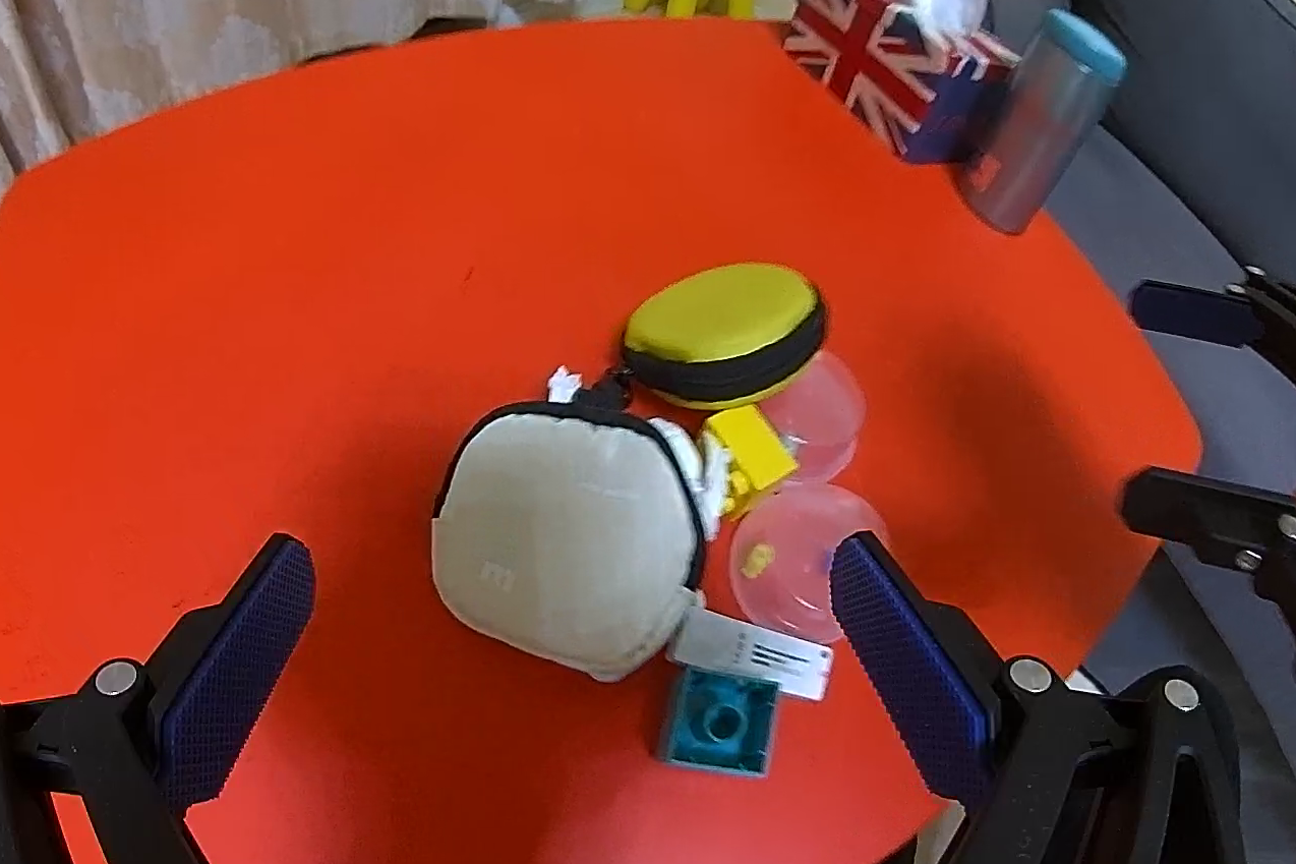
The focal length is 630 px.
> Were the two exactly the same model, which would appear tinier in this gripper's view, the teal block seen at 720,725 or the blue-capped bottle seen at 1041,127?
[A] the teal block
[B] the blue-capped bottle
B
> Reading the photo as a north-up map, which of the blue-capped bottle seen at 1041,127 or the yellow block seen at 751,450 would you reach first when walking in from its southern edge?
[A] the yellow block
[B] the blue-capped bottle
A
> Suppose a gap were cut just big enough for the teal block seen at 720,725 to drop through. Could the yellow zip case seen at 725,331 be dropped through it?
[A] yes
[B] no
B
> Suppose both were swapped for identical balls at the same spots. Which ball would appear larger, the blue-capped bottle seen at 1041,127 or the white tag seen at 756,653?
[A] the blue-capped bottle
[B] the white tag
B
